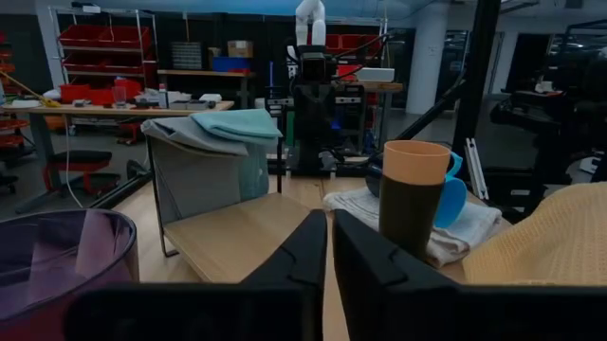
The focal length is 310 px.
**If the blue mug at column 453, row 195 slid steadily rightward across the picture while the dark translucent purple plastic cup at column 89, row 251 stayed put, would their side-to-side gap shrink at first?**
no

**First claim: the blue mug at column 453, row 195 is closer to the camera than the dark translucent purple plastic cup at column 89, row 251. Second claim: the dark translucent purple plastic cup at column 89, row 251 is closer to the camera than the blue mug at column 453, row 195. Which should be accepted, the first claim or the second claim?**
the second claim

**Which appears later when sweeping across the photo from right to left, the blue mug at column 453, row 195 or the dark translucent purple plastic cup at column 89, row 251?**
the dark translucent purple plastic cup

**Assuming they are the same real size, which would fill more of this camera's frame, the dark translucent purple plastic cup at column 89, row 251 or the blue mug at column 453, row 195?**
the dark translucent purple plastic cup

